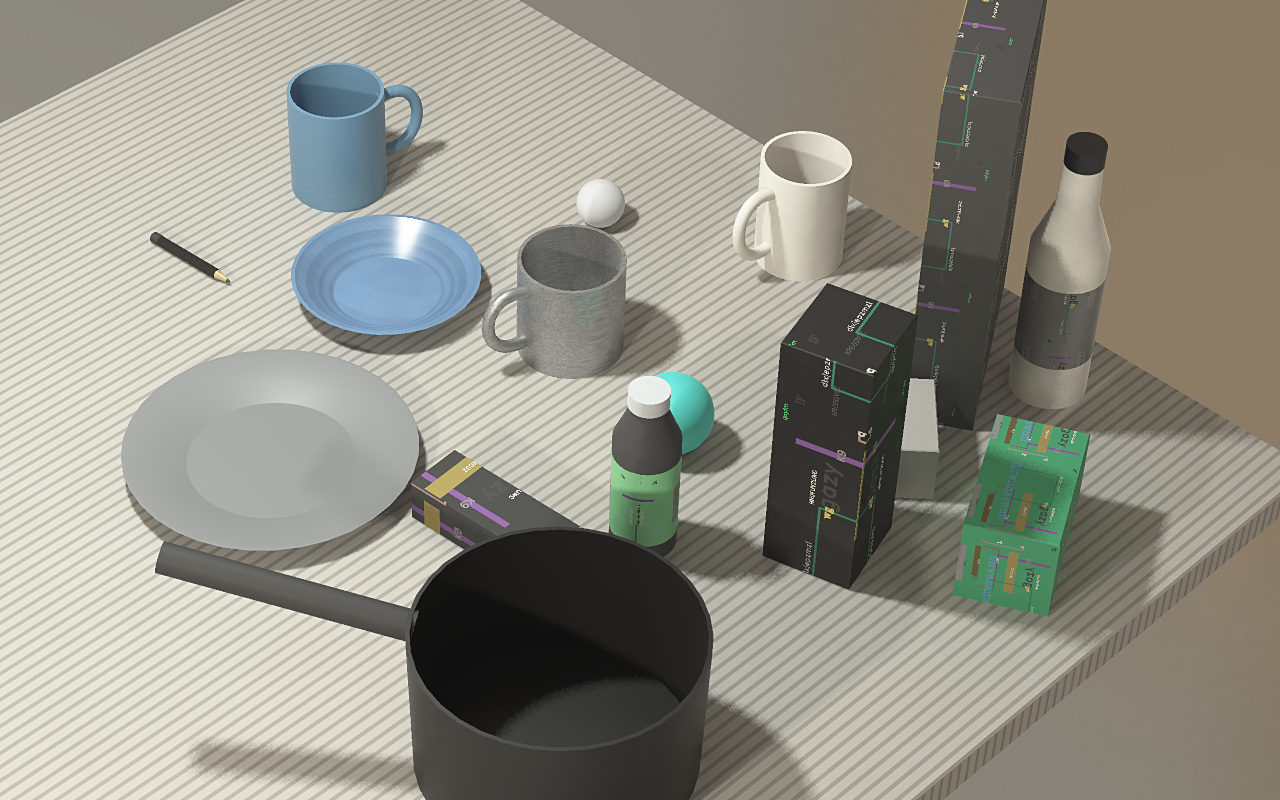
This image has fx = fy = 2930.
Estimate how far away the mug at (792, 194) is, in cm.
233.6
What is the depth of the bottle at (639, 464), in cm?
208.1
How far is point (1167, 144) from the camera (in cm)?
403.0
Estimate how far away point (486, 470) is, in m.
2.13
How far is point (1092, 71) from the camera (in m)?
4.15
